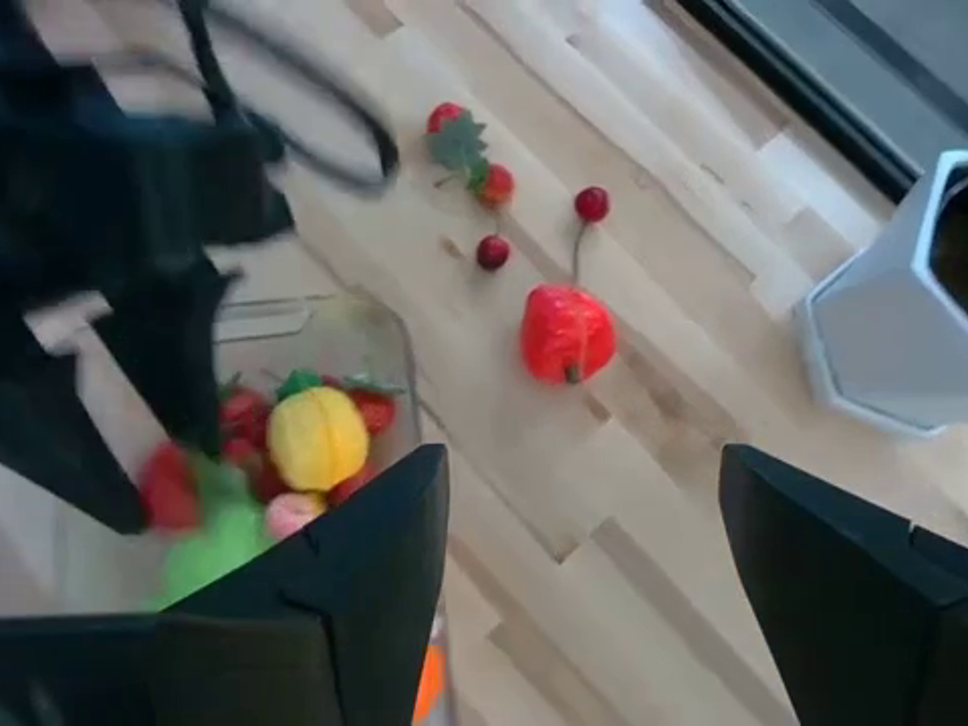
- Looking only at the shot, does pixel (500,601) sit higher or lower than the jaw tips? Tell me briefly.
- Pixel (500,601) is lower in the shot.
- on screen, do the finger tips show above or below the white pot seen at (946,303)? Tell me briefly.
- In the picture, the finger tips are below the white pot seen at (946,303).
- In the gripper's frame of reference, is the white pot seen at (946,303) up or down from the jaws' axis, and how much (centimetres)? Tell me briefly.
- Move the gripper 2.8 centimetres down.
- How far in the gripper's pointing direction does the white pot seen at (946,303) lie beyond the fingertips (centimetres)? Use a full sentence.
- In the gripper's forward direction, the gap from the tips to the white pot seen at (946,303) measures 20.0 centimetres.
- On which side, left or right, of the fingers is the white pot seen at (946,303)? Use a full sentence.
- With respect to the fingers, the white pot seen at (946,303) is located on the right.
